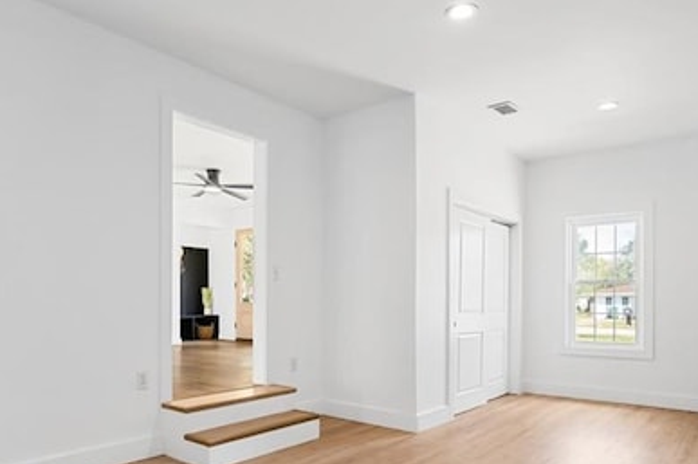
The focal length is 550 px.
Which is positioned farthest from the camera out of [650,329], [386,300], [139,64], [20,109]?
[650,329]

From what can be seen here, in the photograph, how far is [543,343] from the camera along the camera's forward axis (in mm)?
6444

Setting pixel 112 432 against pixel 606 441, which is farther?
pixel 606 441

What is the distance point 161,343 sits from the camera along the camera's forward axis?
12.0 feet

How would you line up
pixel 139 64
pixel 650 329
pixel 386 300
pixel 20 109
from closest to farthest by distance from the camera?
pixel 20 109, pixel 139 64, pixel 386 300, pixel 650 329

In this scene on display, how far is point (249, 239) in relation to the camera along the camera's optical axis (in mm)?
11716

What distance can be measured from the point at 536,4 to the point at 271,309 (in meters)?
2.91

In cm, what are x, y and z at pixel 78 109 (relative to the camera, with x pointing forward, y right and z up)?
(339, -167, 74)

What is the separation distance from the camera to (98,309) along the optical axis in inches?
132

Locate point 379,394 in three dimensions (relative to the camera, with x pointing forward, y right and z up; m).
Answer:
(4.68, 0.26, -1.42)

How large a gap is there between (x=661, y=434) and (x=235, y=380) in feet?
12.7

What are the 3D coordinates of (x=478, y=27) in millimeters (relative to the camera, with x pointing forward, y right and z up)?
(3625, 792, 1241)

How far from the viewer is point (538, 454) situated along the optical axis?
12.6 ft

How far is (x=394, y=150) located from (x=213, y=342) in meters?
7.78

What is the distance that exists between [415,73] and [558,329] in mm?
3623

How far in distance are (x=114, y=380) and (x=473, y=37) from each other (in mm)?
3205

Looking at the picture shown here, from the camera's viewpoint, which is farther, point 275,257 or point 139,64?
point 275,257

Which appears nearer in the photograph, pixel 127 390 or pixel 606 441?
pixel 127 390

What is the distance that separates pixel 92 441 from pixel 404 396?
245 cm

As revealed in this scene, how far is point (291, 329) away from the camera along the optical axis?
4.81 m

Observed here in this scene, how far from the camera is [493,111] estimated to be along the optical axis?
5155 millimetres

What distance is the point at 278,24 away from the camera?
354 cm

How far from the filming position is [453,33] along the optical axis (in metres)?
3.70
